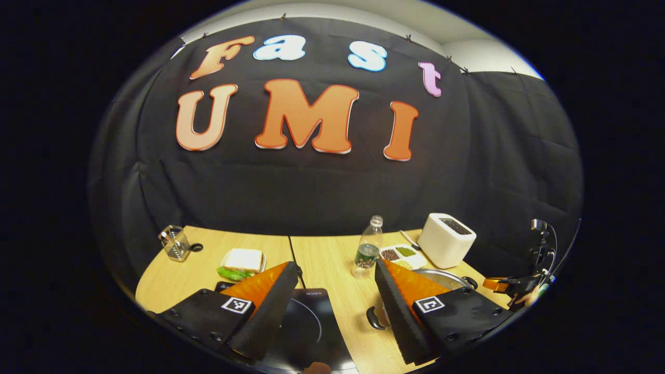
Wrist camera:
The distance from the camera to pixel (x=427, y=124) is 59.9 cm.
In this photo, of pixel (x=402, y=258) and pixel (x=278, y=294), the more distant one is pixel (x=402, y=258).
Looking through the camera, pixel (x=338, y=142) is about 55.3 cm away.
Of pixel (x=459, y=137) and pixel (x=372, y=253), the one nearer the lens is pixel (x=372, y=253).
